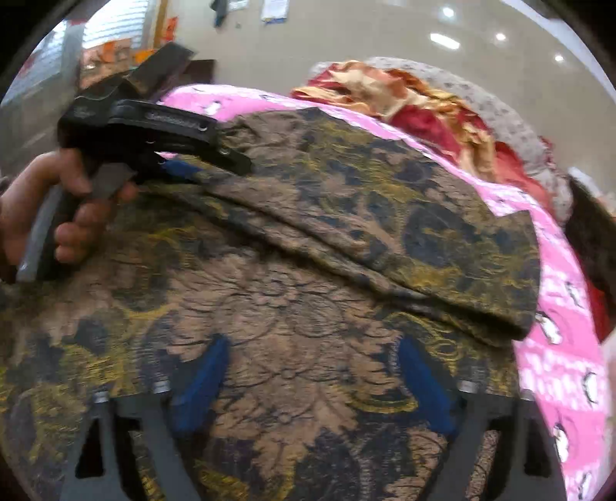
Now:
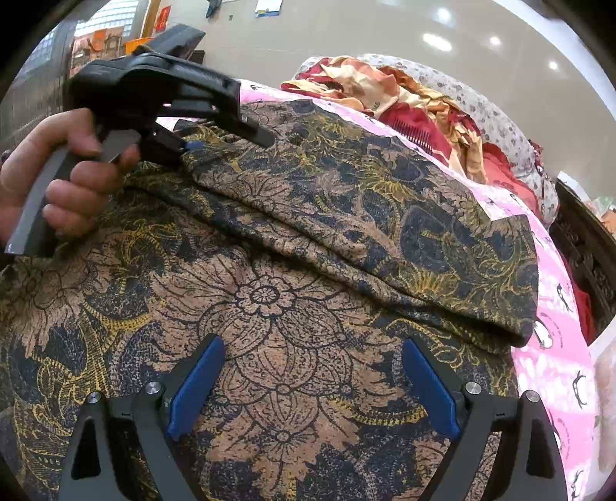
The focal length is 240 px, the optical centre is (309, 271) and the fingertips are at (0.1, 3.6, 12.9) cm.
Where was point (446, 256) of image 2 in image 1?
[448, 252]
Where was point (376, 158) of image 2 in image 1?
[381, 161]
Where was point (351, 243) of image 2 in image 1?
[352, 241]
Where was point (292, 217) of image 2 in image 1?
[298, 219]
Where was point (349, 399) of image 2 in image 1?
[347, 385]
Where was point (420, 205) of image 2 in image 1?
[423, 204]
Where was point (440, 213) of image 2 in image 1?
[443, 212]
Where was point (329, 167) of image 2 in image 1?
[336, 172]
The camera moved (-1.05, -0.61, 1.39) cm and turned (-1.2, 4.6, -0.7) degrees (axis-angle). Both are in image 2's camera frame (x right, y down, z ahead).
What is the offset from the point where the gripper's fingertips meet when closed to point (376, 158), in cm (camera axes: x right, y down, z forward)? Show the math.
Match in image 1: (381, 161)
Lens distortion: too large to triangulate
Depth: about 27.9 cm
Right of the camera: about 8.8 cm
Down from the camera: about -14.7 cm
Offset = (right, down, depth) - fingertips = (8.8, -14.7, 27.9) - (0.1, 3.6, 12.9) = (8.7, -18.3, 15.0) cm
Between the fingers? no
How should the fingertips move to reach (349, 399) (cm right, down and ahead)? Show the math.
Match in image 1: (347, 385)
Lens distortion: large, but it mostly cancels out here
Corrected for the turn = (347, 385) rotated by (1.2, -4.6, 0.7) degrees = (326, 378)
Parallax in x = 326 - 349 = -23 px
Pixels from centre = 326 - 309 = 17 px
Depth = (focal length * move right - pixels from centre * move ahead) / parallax = (240 * (-1.05) - 17 * 1.39) / (-23) = (-252 - 23.63) / (-23) = -275.63 / (-23) = 12.0 cm
Right of the camera: about 2.3 cm
Down from the camera: about 7.2 cm
Offset = (right, down, depth) - fingertips = (2.3, 7.2, 12.0) - (0.1, 3.6, 12.9) = (2.2, 3.6, -0.9) cm
Between the fingers? no
